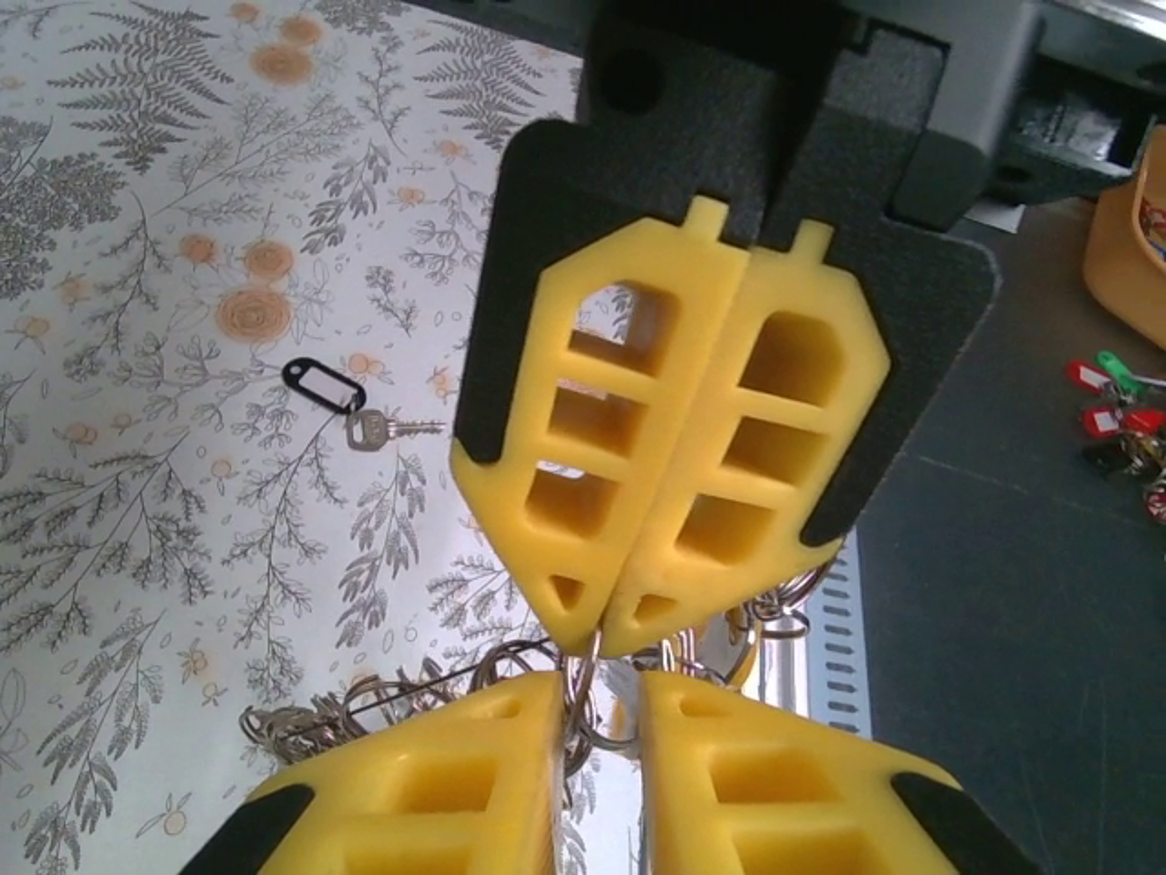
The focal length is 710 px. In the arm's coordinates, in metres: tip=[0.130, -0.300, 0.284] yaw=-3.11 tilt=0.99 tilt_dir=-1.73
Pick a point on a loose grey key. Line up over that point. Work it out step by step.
Loose grey key: pixel (370, 429)
Where the gripper would land: (439, 799)
Error right in the image ≈ -0.054 m
Error up in the image ≈ 0.183 m
Image right, in the arm's axes = (cos(yaw), sin(yaw)) = (cos(-3.11), sin(-3.11)) = (-1.000, -0.032)
Image up, in the arm's axes = (-sin(yaw), cos(yaw)) = (0.032, -1.000)
Move = error right × image right + error up × image up = -0.054 × (-1.000, -0.032) + 0.183 × (0.032, -1.000) = (0.060, -0.181) m
Goal = tip + move = (0.130, -0.300) + (0.060, -0.181) = (0.190, -0.481) m
Length of the move = √(0.060² + (-0.181)²) = 0.191 m
Lined up already (within 0.02 m)? 0.191 ≥ 0.02, so no
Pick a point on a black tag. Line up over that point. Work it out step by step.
Black tag: pixel (325, 387)
Where the gripper would land: (439, 799)
Error right in the image ≈ -0.083 m
Error up in the image ≈ 0.205 m
Image right, in the arm's axes = (cos(yaw), sin(yaw)) = (cos(-3.11), sin(-3.11)) = (-1.000, -0.032)
Image up, in the arm's axes = (-sin(yaw), cos(yaw)) = (0.032, -1.000)
Move = error right × image right + error up × image up = -0.083 × (-1.000, -0.032) + 0.205 × (0.032, -1.000) = (0.090, -0.202) m
Goal = tip + move = (0.130, -0.300) + (0.090, -0.202) = (0.220, -0.502) m
Length of the move = √(0.090² + (-0.202)²) = 0.221 m
Lined up already (within 0.02 m)? 0.221 ≥ 0.02, so no
